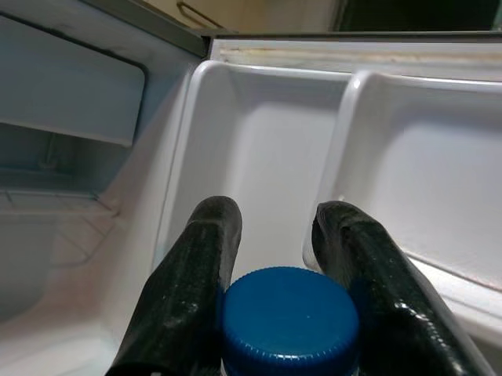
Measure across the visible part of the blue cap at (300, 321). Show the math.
Real size ~ 2.6 cm
Opposite edges: (223, 321), (358, 321)
Size in pixels = 358 - 223 = 135 px
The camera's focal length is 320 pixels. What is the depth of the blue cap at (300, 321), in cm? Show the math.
Distance from the camera = focal length * real size / size in pixels = 320 * 2.6 / 135 = 6.2 cm
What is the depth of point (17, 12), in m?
0.313
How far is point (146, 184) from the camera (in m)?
0.411
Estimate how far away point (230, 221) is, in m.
0.083
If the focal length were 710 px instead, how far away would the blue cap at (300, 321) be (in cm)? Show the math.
Distance from the camera = focal length * real size / size in pixels = 710 * 2.6 / 135 = 13.7 cm
